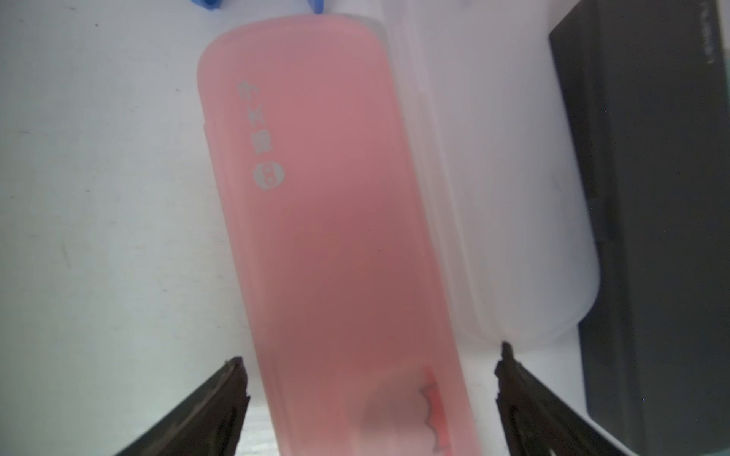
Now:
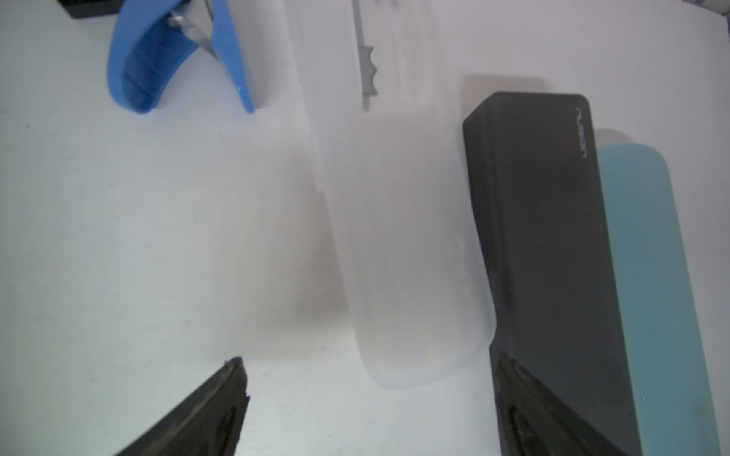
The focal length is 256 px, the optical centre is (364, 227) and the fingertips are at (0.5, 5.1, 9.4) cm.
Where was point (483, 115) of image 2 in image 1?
[584, 14]
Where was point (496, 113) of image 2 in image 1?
[603, 8]
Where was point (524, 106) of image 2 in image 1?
[636, 0]
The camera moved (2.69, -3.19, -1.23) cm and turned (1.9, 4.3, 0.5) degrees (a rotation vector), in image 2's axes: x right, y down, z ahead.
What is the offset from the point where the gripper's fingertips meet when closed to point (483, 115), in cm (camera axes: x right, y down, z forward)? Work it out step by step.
Same point in image 1: (584, 14)
Lens distortion: small
Corrected for the turn = (584, 14) rotated by (-1.9, -4.3, -0.5) degrees = (546, 38)
Shift in y = 38 - 115 = -77 px
Pixels from centre = 38 - 227 = -189 px
Depth = (focal length * move down - pixels from centre * move ahead) / shift = (256 * (-3.19) - (-189) * (-1.23)) / (-77) = (-816.64 - 232.47) / (-77) = -1049.11 / (-77) = 13.6 cm
Right of the camera: about 6.3 cm
Down from the camera: about -5.5 cm
Offset = (right, down, depth) - fingertips = (6.3, -5.5, 13.6) - (0.5, 5.1, 9.4) = (5.8, -10.6, 4.2) cm
Would the fingertips close on that exact spot? no
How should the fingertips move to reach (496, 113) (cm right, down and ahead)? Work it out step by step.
Same point in image 1: (603, 8)
Lens distortion: small
Corrected for the turn = (603, 8) rotated by (-1.9, -4.3, -0.5) degrees = (562, 33)
Shift in y = 33 - 113 = -80 px
Pixels from centre = 33 - 227 = -194 px
Depth = (focal length * move down - pixels from centre * move ahead) / shift = (256 * (-3.19) - (-194) * (-1.23)) / (-80) = (-816.64 - 238.62) / (-80) = -1055.26 / (-80) = 13.2 cm
Right of the camera: about 6.8 cm
Down from the camera: about -5.5 cm
Offset = (right, down, depth) - fingertips = (6.8, -5.5, 13.2) - (0.5, 5.1, 9.4) = (6.3, -10.6, 3.8) cm
Would the fingertips close on that exact spot? no
